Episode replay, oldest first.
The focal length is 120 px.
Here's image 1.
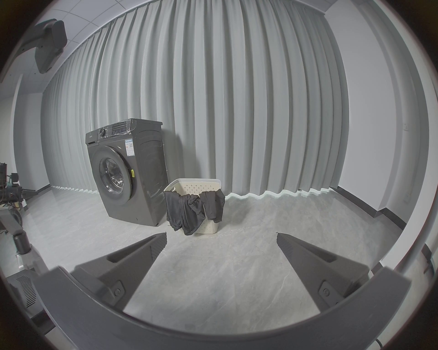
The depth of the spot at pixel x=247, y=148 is 1151 mm.
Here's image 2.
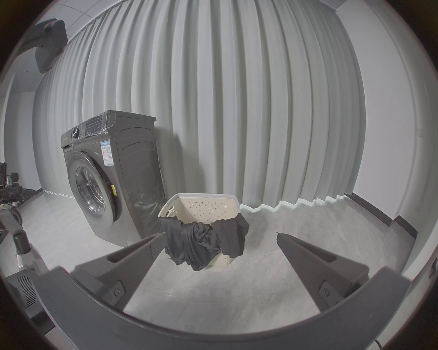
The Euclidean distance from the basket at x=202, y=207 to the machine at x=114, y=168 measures 519 mm.
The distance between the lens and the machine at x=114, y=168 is 411 mm.
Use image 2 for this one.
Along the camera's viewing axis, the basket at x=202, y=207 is 718 mm out.
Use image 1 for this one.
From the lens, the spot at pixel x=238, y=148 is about 1168 mm away.
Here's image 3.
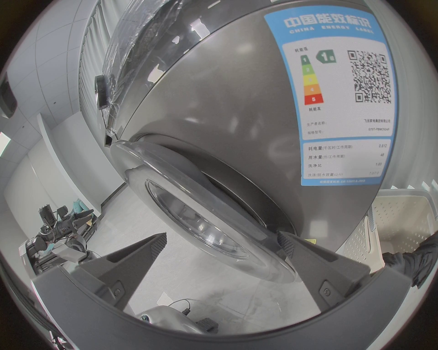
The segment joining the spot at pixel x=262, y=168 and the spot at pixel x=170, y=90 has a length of 92 mm.
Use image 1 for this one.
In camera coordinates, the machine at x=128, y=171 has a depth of 660 mm.
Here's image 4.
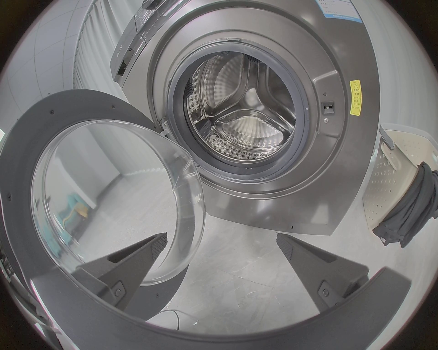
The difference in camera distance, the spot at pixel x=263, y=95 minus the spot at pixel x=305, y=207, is 103 mm.
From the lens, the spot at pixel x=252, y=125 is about 492 mm away.
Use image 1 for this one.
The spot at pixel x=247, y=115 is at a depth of 1039 mm.
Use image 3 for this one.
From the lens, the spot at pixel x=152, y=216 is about 1209 mm away.
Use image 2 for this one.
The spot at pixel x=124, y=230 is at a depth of 530 mm.
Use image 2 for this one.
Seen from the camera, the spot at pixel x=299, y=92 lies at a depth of 759 mm.
